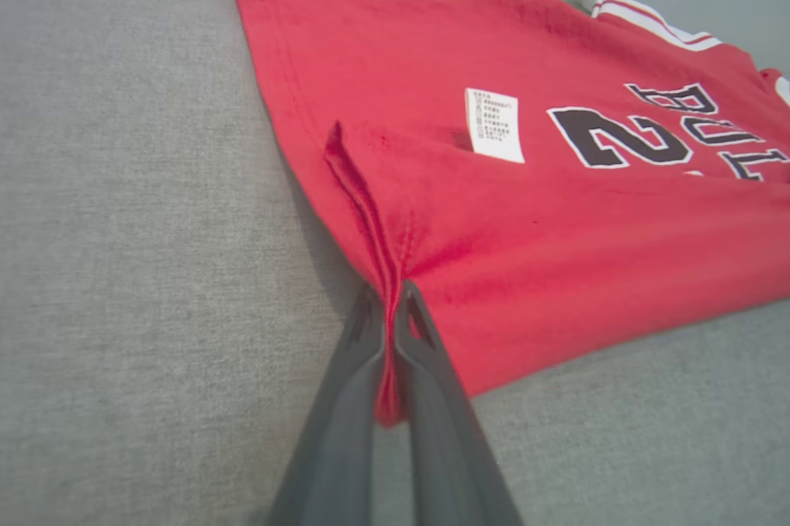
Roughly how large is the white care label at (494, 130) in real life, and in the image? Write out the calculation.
Real size ≈ 2.9 cm
Endpoints: (490, 92), (497, 158)
Apparent size = √((497 − 490)² + (158 − 92)²) = 66 px
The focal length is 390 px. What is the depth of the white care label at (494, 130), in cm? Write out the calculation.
Distance = focal length × real size ÷ apparent size = 390 × 2.9 ÷ 66 = 17.1 cm
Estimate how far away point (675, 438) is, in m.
0.13
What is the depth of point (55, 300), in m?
0.11
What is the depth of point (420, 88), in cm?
19.1
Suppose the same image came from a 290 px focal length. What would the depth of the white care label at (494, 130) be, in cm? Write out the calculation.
Distance = focal length × real size ÷ apparent size = 290 × 2.9 ÷ 66 = 12.7 cm
